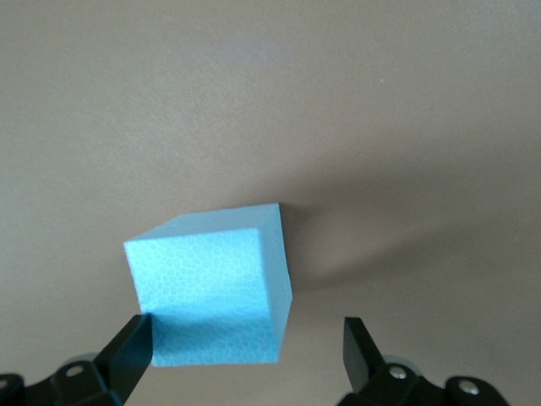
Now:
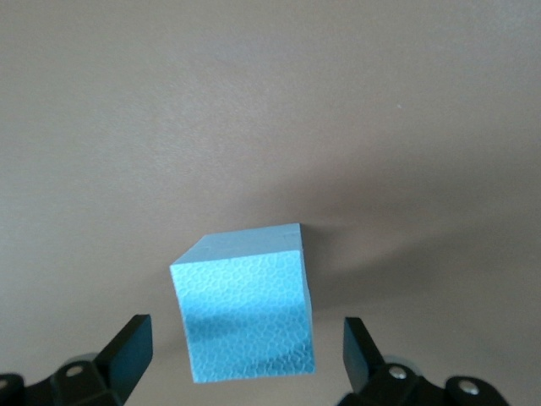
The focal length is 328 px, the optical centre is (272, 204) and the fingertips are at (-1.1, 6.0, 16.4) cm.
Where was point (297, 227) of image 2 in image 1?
[274, 207]
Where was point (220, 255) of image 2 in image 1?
[177, 232]
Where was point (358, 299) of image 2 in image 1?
[349, 297]
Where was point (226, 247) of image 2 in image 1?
[191, 225]
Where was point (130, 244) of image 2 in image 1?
[101, 225]
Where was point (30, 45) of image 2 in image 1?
out of view
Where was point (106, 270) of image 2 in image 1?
[76, 253]
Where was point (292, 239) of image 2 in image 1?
[259, 218]
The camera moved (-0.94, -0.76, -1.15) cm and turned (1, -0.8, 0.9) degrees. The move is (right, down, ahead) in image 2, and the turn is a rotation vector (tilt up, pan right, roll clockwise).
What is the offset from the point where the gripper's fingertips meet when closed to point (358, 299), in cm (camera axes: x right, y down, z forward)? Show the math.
Match in image 1: (349, 297)
Lens distortion: small
With the camera's turn undone = (349, 297) rotated by (-1, 0.8, -0.9) degrees = (356, 302)
Disparity in y = 302 - 299 = 3 px, too small to triangulate
Depth ≈ 20.6 cm
Right of the camera = (x - centre x) · depth / focal length = (358 - 272) · 20.6 / 328 = 5.4 cm
Down from the camera = (y - centre y) · depth / focal length = (299 - 204) · 20.6 / 328 = 6.0 cm
From the fingertips = (right, down, depth) - fingertips = (5.4, 6.0, 20.6) - (-1.1, 6.0, 16.4) = (6.5, 0.0, 4.2) cm
Is that point where the fingertips would close? no
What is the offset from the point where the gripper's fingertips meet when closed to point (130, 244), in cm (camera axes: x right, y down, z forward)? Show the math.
Match in image 1: (101, 225)
Lens distortion: small
With the camera's turn undone = (101, 225) rotated by (-1, 0.8, -0.9) degrees = (107, 233)
Disparity in x = 107 - 130 = -23 px
Pixels from centre = 107 - 272 = -165 px
Depth = (focal length · move right - pixels from centre · move ahead) / disparity = (328 · (-0.94) - (-165) · (-1.15)) / (-23) = (-308.32 - 189.75) / (-23) = -498.07 / (-23) = 21.7 cm
Right of the camera = (x - centre x) · depth / focal length = (130 - 272) · 21.7 / 328 = -9.4 cm
Down from the camera = (y - centre y) · depth / focal length = (244 - 204) · 21.7 / 328 = 2.6 cm
From the fingertips = (right, down, depth) - fingertips = (-9.4, 2.6, 21.7) - (-1.1, 6.0, 16.4) = (-8.3, -3.4, 5.3) cm
Is that point where the fingertips would close? no
